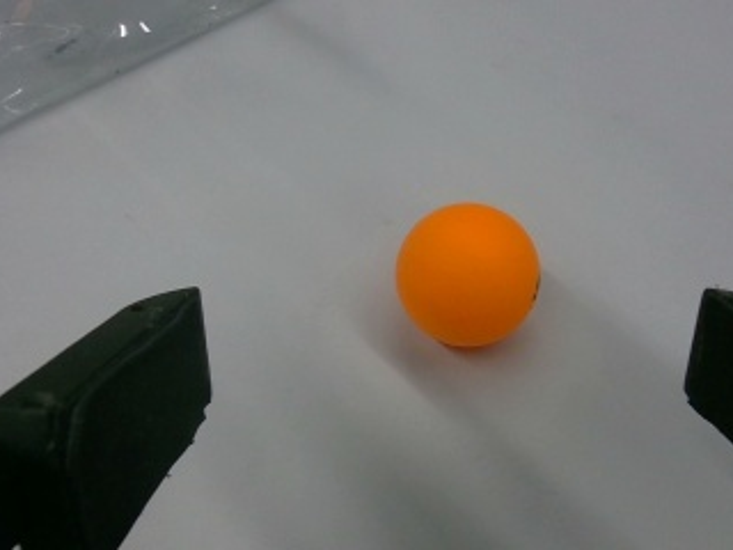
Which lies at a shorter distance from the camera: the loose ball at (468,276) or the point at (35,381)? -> point at (35,381)
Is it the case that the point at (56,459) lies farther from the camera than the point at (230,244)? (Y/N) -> N
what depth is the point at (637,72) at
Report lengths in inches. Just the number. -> 8.0
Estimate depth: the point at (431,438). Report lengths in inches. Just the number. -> 5.3
